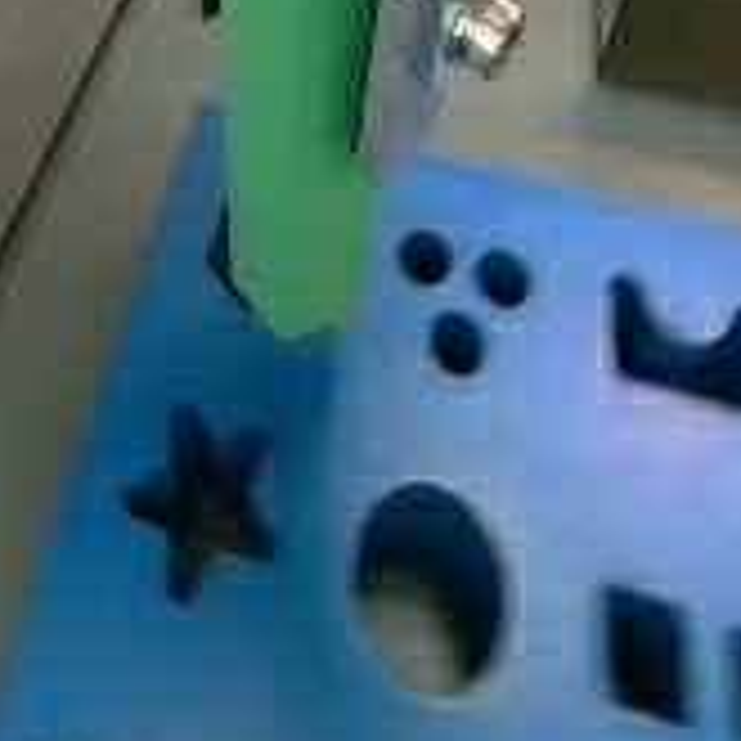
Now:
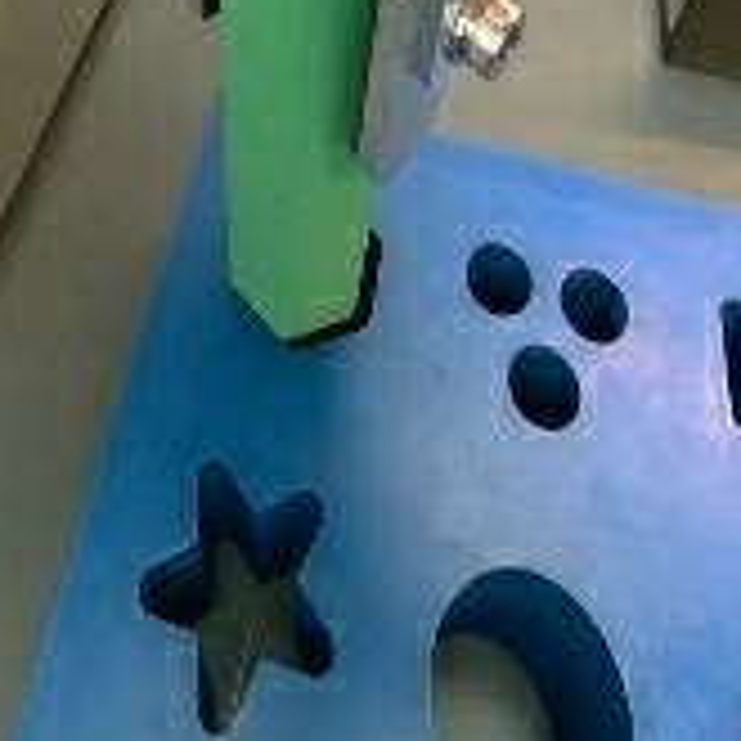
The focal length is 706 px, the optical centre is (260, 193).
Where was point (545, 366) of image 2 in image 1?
[460, 326]
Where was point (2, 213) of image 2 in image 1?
[14, 212]
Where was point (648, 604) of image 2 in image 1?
[532, 509]
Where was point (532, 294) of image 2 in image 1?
[454, 268]
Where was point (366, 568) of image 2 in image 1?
[304, 482]
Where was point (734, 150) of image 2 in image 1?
[655, 154]
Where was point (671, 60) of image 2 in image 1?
[603, 78]
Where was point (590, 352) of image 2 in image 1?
[499, 314]
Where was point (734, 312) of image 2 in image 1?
[625, 279]
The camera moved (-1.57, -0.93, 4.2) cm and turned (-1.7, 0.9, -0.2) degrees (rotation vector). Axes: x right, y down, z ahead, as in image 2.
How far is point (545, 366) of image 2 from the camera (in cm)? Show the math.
Match in image 1: (460, 326)
Lens distortion: small, but non-square pixels can throw off triangulation
Estimated depth ≈ 19.6 cm
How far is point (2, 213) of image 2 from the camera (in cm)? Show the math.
Match in image 1: (14, 212)
Lens distortion: small
Without the rotation = (14, 212) rotated by (1.7, -0.9, 0.2) degrees = (2, 190)
Disparity in y = 190 − 213 = -23 px
Pixels from centre = 190 − 193 = -3 px
Depth = (focal length × move down − pixels from centre × move ahead) / disparity = (706 × (-0.93) − (-3) × 4.2) / (-23) = (-656.58 − (-12.6)) / (-23) = -643.98 / (-23) = 28.0 cm
